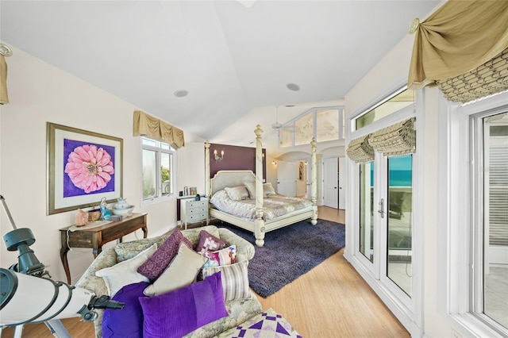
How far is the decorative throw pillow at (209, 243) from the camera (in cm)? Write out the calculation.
Opposite edges: (196, 245), (227, 245)
True size ≈ 29.7 cm
Size in pixels = 227 - 196 = 31 px
Focal length ≈ 190 px
Depth = focal length · true size / size in pixels = 190 · 29.7 / 31 = 182.0 cm
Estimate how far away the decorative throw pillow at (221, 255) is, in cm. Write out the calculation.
Opposite edges: (204, 264), (236, 256)
True size ≈ 28.8 cm
Size in pixels = √((236 - 204)² + (264 - 256)²) = 33 px
Depth = focal length · true size / size in pixels = 190 · 28.8 / 33 = 165.8 cm
